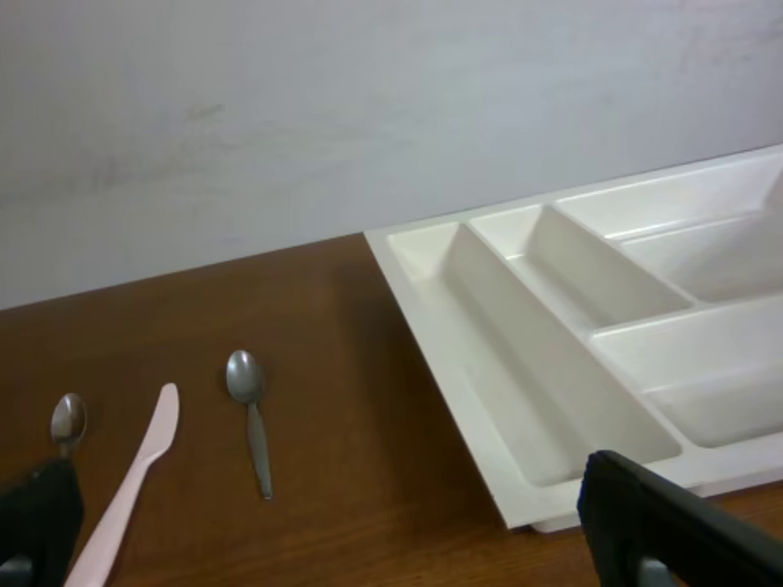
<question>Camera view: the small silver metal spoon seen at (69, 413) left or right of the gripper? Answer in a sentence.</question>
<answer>From the hand's current position, the small silver metal spoon seen at (69, 413) is to the left.</answer>
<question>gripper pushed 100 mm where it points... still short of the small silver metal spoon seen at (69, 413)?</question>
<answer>yes</answer>
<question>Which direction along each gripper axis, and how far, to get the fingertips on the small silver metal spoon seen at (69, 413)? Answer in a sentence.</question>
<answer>Using the gripper's own axes, the move from the fingertips to the small silver metal spoon seen at (69, 413) is 202 mm left, 185 mm down and 249 mm forward.</answer>
